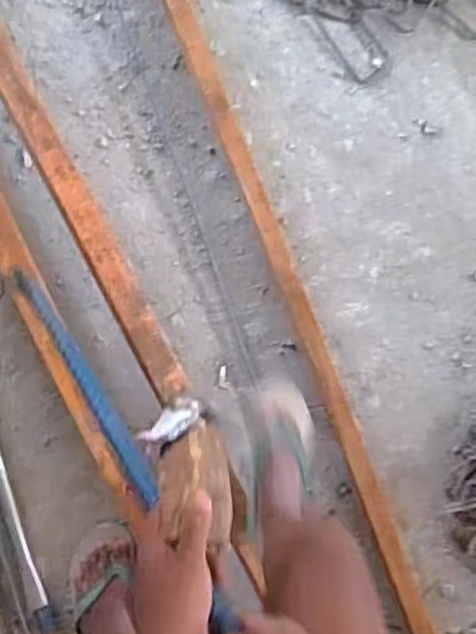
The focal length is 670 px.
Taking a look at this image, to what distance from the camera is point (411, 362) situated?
54.03 inches

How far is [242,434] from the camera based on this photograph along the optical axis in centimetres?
130.6

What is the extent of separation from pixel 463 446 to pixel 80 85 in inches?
40.47

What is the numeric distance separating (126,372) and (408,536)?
64.4 centimetres

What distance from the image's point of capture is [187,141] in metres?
1.27

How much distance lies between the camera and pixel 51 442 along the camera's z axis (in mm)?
1245

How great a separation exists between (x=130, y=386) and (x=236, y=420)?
8.44 inches

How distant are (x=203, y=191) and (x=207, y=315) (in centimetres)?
24.0

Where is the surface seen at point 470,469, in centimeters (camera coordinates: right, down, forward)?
(45.0, 29.5, 136.6)

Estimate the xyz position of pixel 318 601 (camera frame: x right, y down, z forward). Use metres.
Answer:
(0.071, 0.251, 0.623)

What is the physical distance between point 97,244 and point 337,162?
0.52 meters

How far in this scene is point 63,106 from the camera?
4.055 ft

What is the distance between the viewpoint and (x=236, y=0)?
1.29 m

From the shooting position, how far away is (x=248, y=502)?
3.955 ft

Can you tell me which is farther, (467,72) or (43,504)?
(467,72)

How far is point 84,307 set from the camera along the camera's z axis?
1242mm

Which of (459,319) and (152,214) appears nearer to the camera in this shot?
(152,214)

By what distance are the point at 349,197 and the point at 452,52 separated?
370mm

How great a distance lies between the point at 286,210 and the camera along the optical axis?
131.6 cm

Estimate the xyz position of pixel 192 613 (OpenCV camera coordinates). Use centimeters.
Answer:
(-3.6, 22.8, 53.9)
